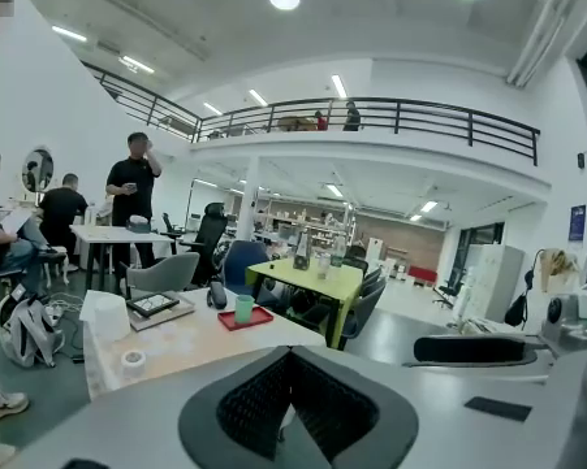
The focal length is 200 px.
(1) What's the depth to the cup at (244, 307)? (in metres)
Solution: 0.63 m.
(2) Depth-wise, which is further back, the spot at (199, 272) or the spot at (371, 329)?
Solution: The spot at (371, 329).
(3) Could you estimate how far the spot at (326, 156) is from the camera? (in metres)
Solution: 3.28 m.
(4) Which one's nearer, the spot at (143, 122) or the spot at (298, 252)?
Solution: The spot at (298, 252).
